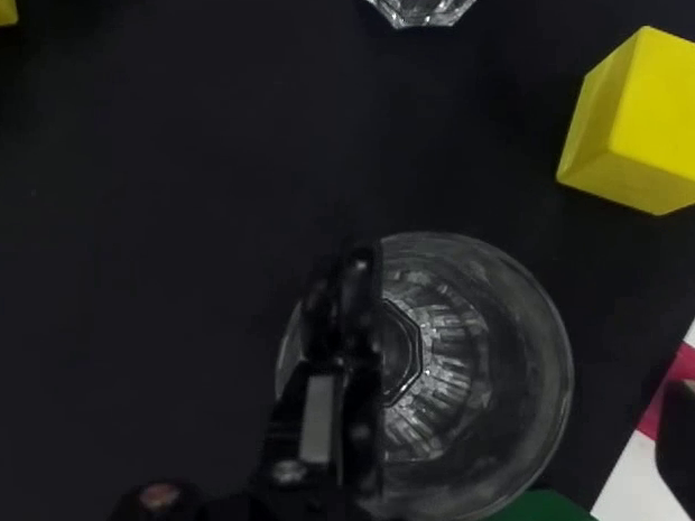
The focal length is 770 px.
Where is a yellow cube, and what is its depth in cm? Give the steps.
Position in the image: (669, 92)
Opposite edges: (633, 207), (688, 41)
Size in pixels = √((688 - 633)² + (207 - 41)²) = 175 px
Real size ≈ 6.6 cm
Distance = focal length × real size / size in pixels = 770 × 6.6 / 175 = 29.0 cm
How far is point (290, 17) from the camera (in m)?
0.31
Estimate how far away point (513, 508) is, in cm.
29.9
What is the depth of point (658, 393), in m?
0.34
